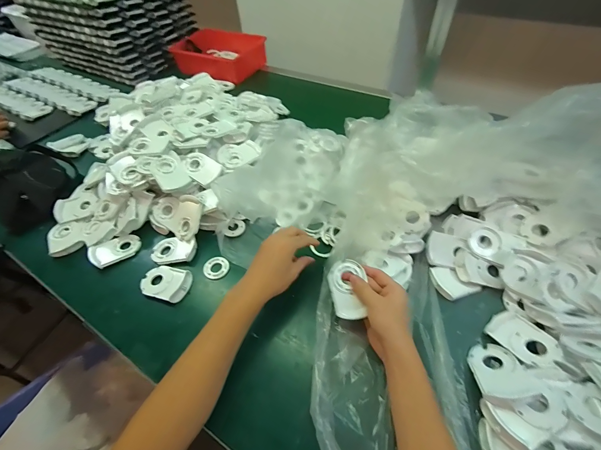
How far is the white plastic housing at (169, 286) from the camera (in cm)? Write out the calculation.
Opposite edges: (144, 276), (189, 289)
Physical span ≈ 8.1 cm
Span in pixels = sqrt((189 - 144)^2 + (289 - 276)^2) = 47 px
Focal length ≈ 290 px
Depth = focal length * physical span / span in pixels = 290 * 8.1 / 47 = 50.0 cm
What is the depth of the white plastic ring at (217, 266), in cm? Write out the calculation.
Opposite edges: (202, 268), (229, 268)
Physical span ≈ 4.8 cm
Span in pixels = 229 - 202 = 27 px
Depth = focal length * physical span / span in pixels = 290 * 4.8 / 27 = 51.6 cm
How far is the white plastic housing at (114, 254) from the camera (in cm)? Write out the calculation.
Opposite edges: (88, 260), (141, 241)
Physical span ≈ 10.6 cm
Span in pixels = sqrt((141 - 88)^2 + (260 - 241)^2) = 56 px
Depth = focal length * physical span / span in pixels = 290 * 10.6 / 56 = 54.9 cm
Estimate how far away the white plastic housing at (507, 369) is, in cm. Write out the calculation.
Opposite edges: (475, 345), (532, 396)
Physical span ≈ 9.8 cm
Span in pixels = sqrt((532 - 475)^2 + (396 - 345)^2) = 76 px
Depth = focal length * physical span / span in pixels = 290 * 9.8 / 76 = 37.4 cm
